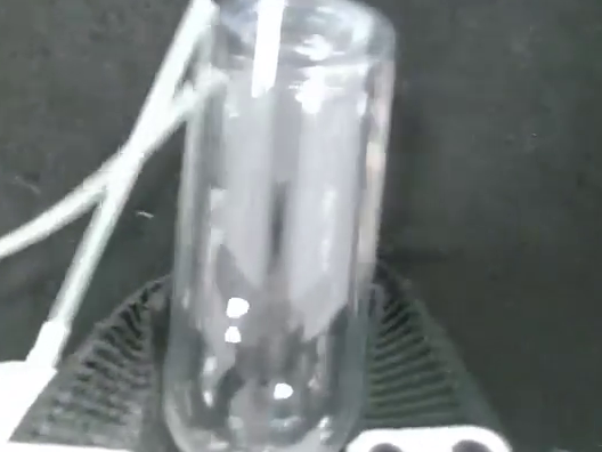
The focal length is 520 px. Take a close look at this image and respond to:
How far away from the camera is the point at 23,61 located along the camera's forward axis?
14.1 cm

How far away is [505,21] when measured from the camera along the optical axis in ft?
0.447

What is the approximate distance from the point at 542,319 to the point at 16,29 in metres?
0.162

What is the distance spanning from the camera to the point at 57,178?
0.459 ft

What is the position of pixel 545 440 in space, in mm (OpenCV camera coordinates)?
(62, 54, 136)

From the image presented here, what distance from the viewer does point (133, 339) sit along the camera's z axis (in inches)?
4.92

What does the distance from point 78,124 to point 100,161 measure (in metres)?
0.012

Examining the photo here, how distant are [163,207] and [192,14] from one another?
0.052 meters

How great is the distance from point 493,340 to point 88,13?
13.9 centimetres

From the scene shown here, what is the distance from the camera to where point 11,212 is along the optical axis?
14.0cm

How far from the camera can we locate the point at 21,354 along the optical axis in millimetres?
140

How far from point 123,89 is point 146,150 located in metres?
0.018

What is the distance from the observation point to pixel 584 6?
0.136 m

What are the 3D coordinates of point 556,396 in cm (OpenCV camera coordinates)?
(6.6, 4.4, 13.7)

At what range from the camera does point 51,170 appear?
0.140 metres

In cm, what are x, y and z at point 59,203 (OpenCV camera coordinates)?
(-6.6, -0.6, 14.0)

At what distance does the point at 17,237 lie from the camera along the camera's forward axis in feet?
0.460
